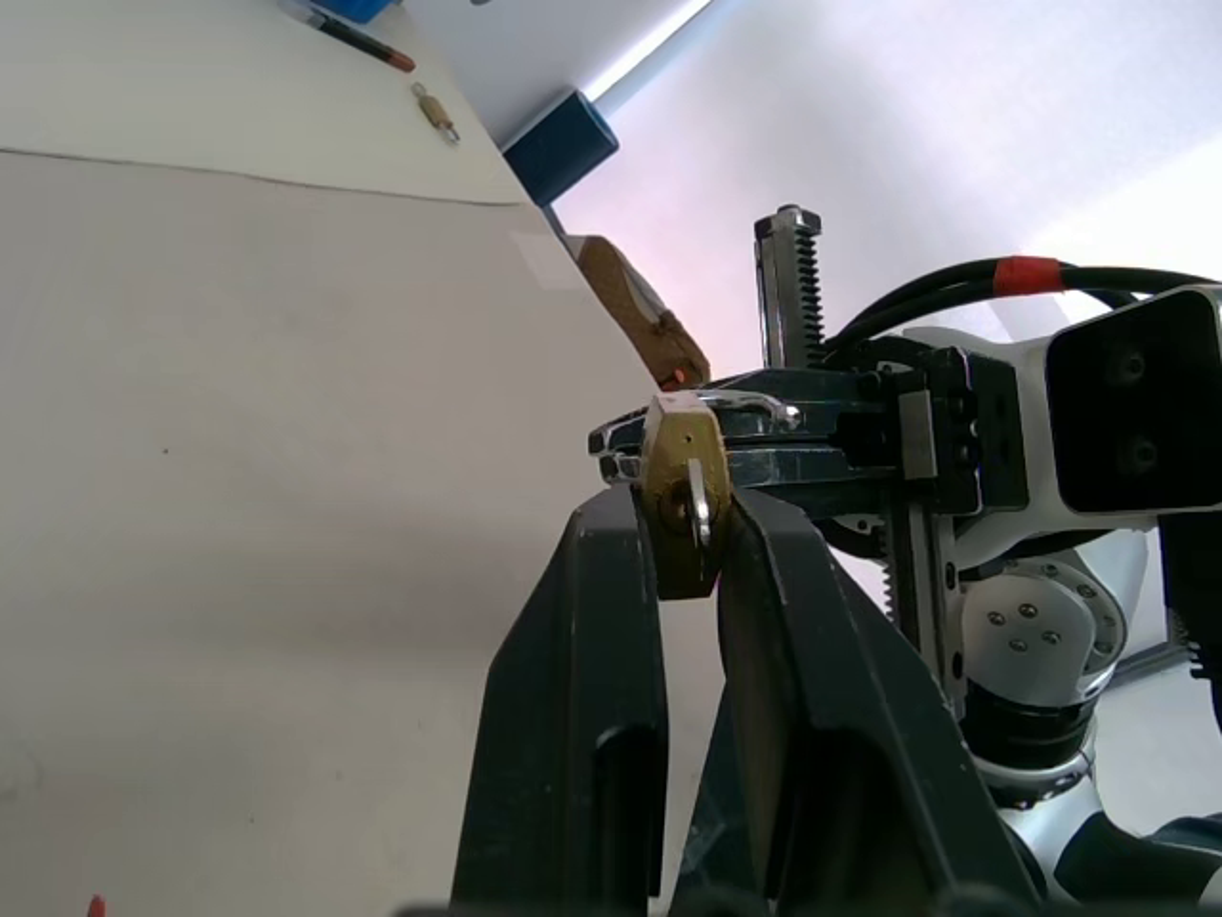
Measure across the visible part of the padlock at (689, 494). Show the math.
Actual size: about 1.1 cm
Edge pixels: (643, 502), (732, 488)
Apparent size = sqrt((732 - 643)^2 + (502 - 488)^2) = 90 px
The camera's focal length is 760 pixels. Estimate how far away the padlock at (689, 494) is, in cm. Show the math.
Distance from the camera = focal length * actual size / apparent size = 760 * 1.1 / 90 = 9.3 cm
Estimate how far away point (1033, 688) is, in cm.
26.4
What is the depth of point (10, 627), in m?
0.18
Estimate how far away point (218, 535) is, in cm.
23.9
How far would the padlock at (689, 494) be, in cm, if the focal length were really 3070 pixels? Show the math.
Distance from the camera = focal length * actual size / apparent size = 3070 * 1.1 / 90 = 37.5 cm
